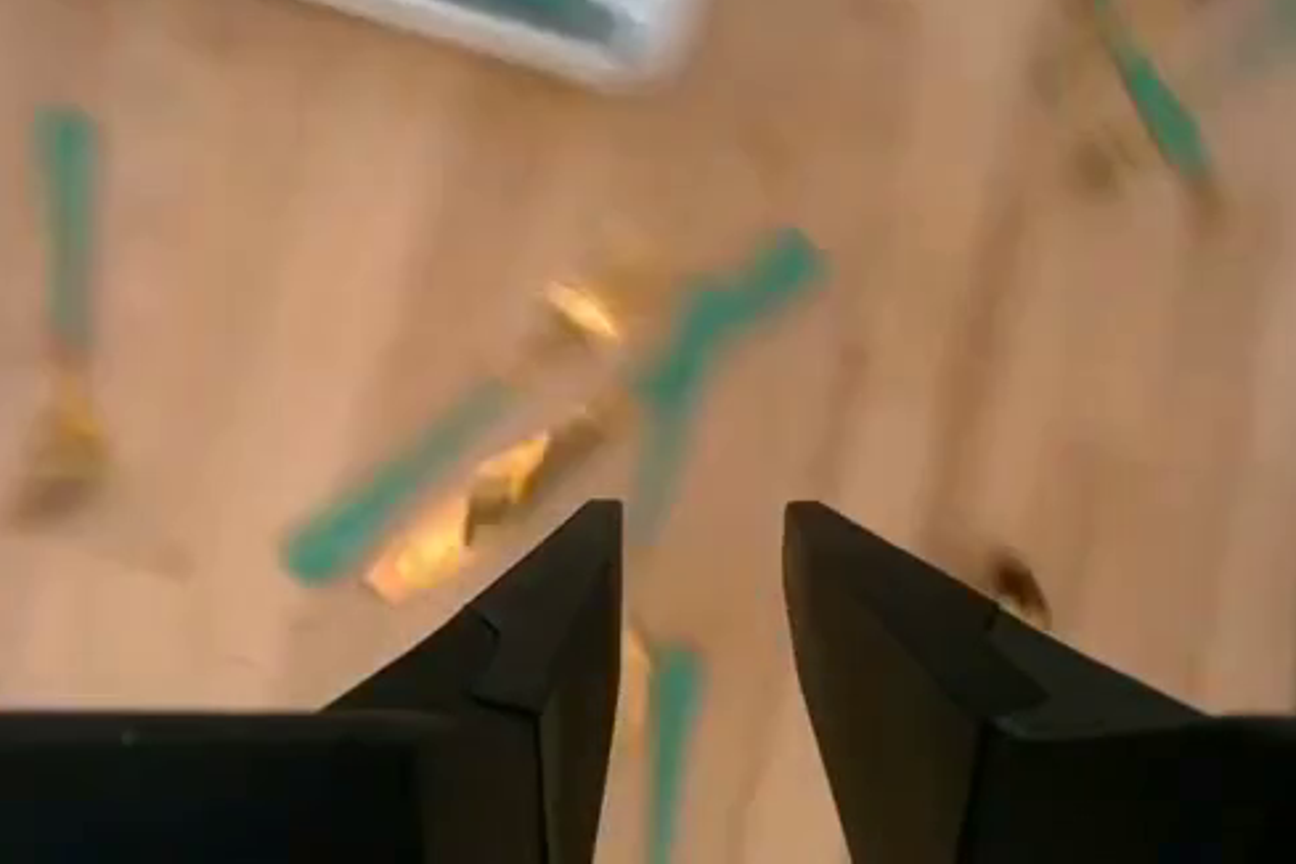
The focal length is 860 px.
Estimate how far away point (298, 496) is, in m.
0.34
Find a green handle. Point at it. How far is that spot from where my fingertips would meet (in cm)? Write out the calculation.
Where the fingertips would meet: pixel (714, 545), depth: about 11.0 cm
Green handle: pixel (64, 123), depth: about 34.8 cm
Ahead = object depth - fingertip depth = 34.8 - 11.0 = 23.8 cm
Right of the fingertips: about -24.3 cm
Down from the fingertips: about -13.0 cm
Straight-line distance = sqrt(ahead^2 + right^2 + down^2) = sqrt(23.8^2 + (-24.3)^2 + (-13.0)^2) = 36.4 cm
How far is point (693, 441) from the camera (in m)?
0.36
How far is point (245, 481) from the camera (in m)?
0.34
